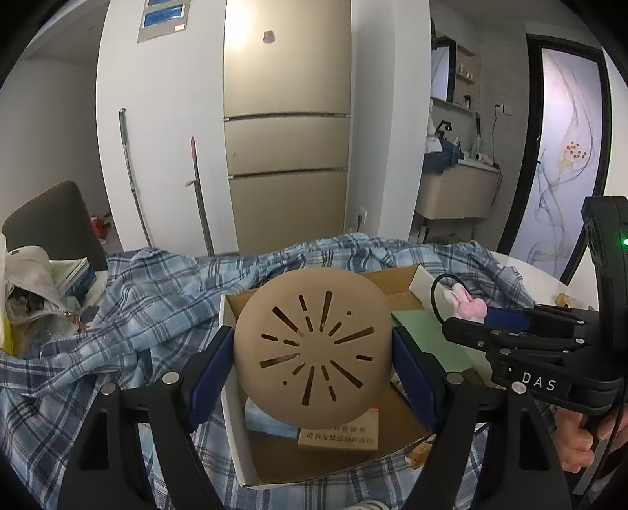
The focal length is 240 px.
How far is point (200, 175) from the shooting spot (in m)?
1.284

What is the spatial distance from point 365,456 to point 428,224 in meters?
2.058

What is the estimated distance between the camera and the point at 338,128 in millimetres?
898

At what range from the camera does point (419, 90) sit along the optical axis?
91.9 cm

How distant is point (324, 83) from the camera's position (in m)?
0.771

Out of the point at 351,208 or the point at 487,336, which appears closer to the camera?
the point at 487,336

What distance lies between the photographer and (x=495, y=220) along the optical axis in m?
1.610

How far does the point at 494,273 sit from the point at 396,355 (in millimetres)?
294

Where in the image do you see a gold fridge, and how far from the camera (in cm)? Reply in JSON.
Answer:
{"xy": [287, 133], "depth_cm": 86.4}

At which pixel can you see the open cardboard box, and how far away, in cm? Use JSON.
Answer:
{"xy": [232, 396], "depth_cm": 15.3}

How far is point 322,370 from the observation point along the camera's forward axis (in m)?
0.094

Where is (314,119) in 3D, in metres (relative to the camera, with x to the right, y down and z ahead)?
(0.004, -0.591, 0.855)

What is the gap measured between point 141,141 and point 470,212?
2.240 m

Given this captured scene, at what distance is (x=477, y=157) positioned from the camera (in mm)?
1471

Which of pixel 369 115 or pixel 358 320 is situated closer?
pixel 358 320

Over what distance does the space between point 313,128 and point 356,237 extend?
0.740 metres

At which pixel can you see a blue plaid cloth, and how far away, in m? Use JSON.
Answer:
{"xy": [130, 314], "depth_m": 0.218}

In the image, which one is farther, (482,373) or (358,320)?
(482,373)

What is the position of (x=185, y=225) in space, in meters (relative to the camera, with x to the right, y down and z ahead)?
(-0.856, -0.263, 1.430)

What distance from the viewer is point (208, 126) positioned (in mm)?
1140
